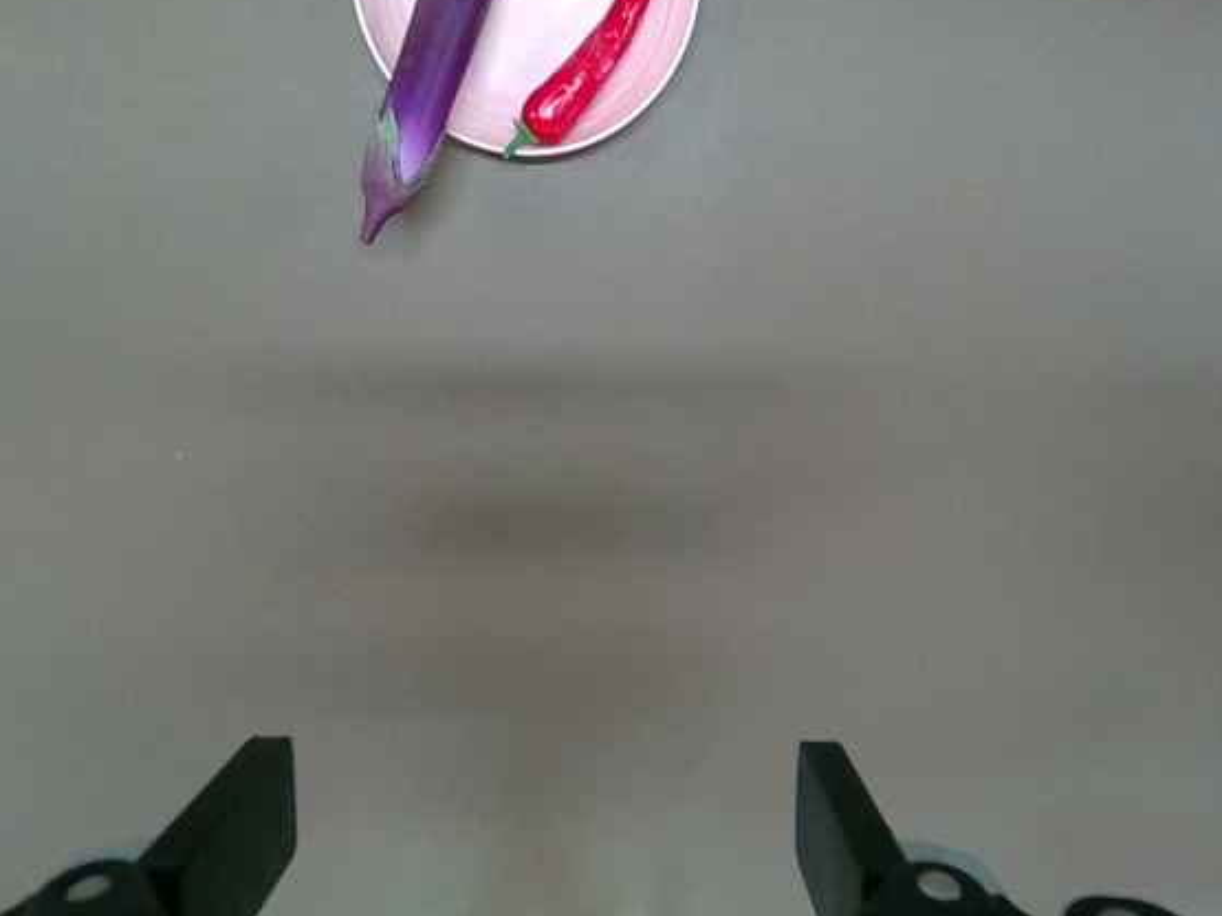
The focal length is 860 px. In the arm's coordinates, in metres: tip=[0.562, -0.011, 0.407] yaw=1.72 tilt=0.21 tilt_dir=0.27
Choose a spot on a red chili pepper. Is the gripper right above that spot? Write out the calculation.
Red chili pepper: pixel (602, 40)
Where the gripper would land: (569, 349)
Offset right in the image ≈ 0.026 m
Offset up in the image ≈ 0.183 m
Image right, in the arm's axes = (cos(yaw), sin(yaw)) = (cos(1.72), sin(1.72)) = (-0.149, 0.989)
Image up, in the arm's axes = (-sin(yaw), cos(yaw)) = (-0.989, -0.149)
Move = offset right × image right + offset up × image up = 0.026 × (-0.149, 0.989) + 0.183 × (-0.989, -0.149) = (-0.185, -0.002) m
Target = tip + move = (0.562, -0.011) + (-0.185, -0.002) = (0.377, -0.013) m
Length of the move = √((-0.185)² + (-0.002)²) = 0.185 m
Lined up (within 0.02 m)? 0.185 ≥ 0.02, so no
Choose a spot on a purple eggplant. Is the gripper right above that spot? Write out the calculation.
Purple eggplant: pixel (437, 40)
Where the gripper would land: (569, 349)
Offset right in the image ≈ -0.066 m
Offset up in the image ≈ 0.182 m
Image right, in the arm's axes = (cos(yaw), sin(yaw)) = (cos(1.72), sin(1.72)) = (-0.149, 0.989)
Image up, in the arm's axes = (-sin(yaw), cos(yaw)) = (-0.989, -0.149)
Move = offset right × image right + offset up × image up = -0.066 × (-0.149, 0.989) + 0.182 × (-0.989, -0.149) = (-0.170, -0.092) m
Target = tip + move = (0.562, -0.011) + (-0.170, -0.092) = (0.392, -0.103) m
Length of the move = √((-0.170)² + (-0.092)²) = 0.193 m
Lined up (within 0.02 m)? 0.193 ≥ 0.02, so no
